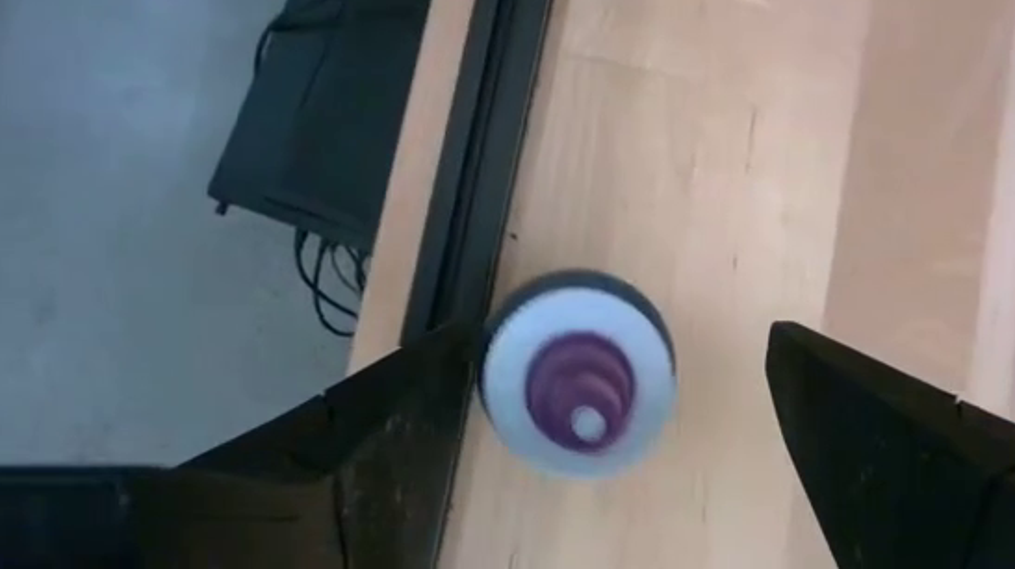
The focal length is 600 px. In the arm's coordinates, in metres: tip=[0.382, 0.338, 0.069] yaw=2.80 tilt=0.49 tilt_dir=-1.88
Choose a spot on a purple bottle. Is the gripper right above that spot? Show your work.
Purple bottle: at (579, 388)
Going straight down, the gripper lands at: (625, 345)
Offset right in the picture ≈ -0.008 m
Offset up in the picture ≈ -0.005 m
Picture right, in the arm's axes = (cos(yaw), sin(yaw)) = (cos(2.80), sin(2.80)) = (-0.942, 0.335)
Picture up, in the arm's axes = (-sin(yaw), cos(yaw)) = (-0.335, -0.942)
Move = offset right × picture right + offset up × picture up = -0.008 × (-0.942, 0.335) + (-0.005) × (-0.335, -0.942) = (0.009, 0.002) m
Target = tip + move = (0.382, 0.338) + (0.009, 0.002) = (0.391, 0.340) m
Length of the move = √(0.009² + 0.002²) = 0.009 m
Lined up (within 0.02 m)? 0.009 < 0.02, so yes
